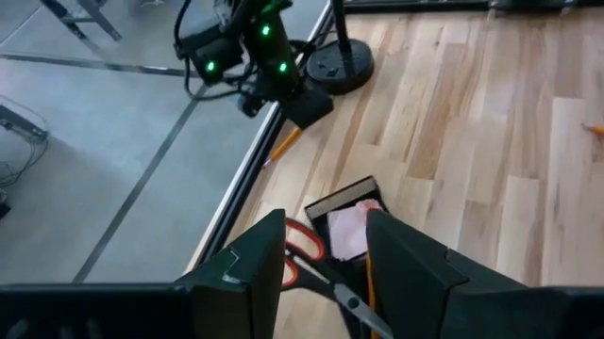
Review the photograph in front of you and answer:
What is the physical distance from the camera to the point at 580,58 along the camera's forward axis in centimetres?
46.7

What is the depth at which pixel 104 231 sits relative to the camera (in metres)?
1.78

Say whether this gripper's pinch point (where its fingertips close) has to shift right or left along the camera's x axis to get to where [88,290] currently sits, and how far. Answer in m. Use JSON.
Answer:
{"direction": "left", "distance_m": 0.035}

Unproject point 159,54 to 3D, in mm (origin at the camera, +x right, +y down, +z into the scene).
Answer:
(-1256, -1025, 2631)

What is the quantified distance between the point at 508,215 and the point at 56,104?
344.6 cm

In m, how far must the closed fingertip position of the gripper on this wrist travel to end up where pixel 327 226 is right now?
0.34

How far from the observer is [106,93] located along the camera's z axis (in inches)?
100.53

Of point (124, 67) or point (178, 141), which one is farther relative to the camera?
point (124, 67)

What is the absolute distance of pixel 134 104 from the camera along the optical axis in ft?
7.74

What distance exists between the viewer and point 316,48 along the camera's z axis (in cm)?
62.3

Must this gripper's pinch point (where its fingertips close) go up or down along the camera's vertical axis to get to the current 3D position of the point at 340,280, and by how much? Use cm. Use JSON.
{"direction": "down", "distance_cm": 8.9}

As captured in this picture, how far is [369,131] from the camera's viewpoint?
0.52m

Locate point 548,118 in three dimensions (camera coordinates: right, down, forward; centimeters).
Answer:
(35.3, -7.8, 43.6)

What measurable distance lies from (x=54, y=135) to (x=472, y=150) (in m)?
3.06

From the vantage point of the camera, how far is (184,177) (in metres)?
1.82

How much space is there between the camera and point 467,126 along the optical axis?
467 millimetres

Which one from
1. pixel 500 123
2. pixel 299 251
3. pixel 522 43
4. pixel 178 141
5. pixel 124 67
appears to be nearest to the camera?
pixel 299 251

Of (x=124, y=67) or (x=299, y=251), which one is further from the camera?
(x=124, y=67)

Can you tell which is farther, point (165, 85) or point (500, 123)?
point (165, 85)

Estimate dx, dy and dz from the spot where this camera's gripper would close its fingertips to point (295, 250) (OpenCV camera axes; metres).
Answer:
(-0.018, 0.060, 0.197)

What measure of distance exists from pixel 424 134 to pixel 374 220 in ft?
1.41

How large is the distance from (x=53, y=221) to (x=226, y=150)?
124.6 centimetres

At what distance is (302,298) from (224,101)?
1.85 meters

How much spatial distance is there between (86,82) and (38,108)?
498 mm

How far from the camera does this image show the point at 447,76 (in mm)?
524

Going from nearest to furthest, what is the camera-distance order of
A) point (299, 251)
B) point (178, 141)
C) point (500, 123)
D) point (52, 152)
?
point (299, 251), point (500, 123), point (178, 141), point (52, 152)

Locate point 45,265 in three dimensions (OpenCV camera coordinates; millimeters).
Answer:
(-1521, 549, 1781)
